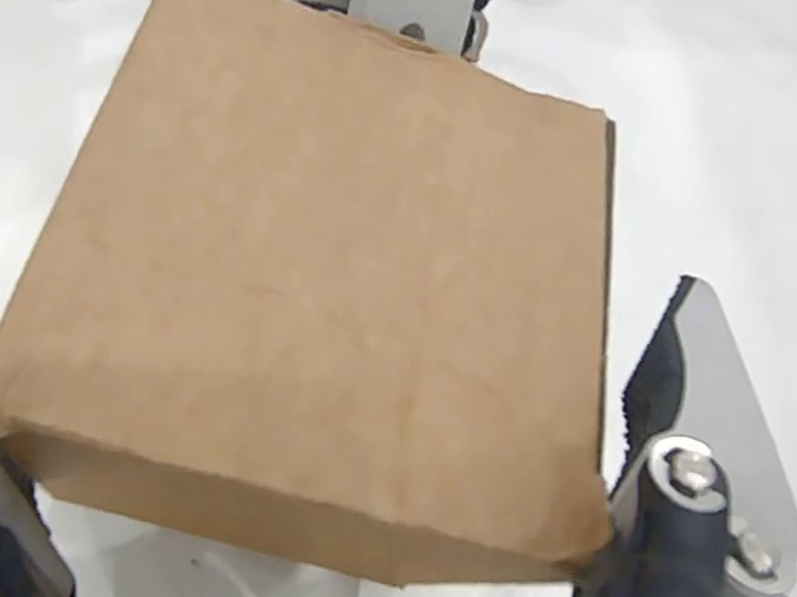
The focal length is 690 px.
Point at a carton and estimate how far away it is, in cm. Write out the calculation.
Pixel: (320, 289)
Endpoints: (57, 201), (602, 407)
Apparent size = √((602 − 57)² + (407 − 201)²) = 583 px
Actual size ≈ 8.0 cm
Depth = focal length × actual size ÷ apparent size = 690 × 8.0 ÷ 583 = 9.5 cm
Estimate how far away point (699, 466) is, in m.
0.083
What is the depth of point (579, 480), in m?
0.089
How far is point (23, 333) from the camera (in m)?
0.083
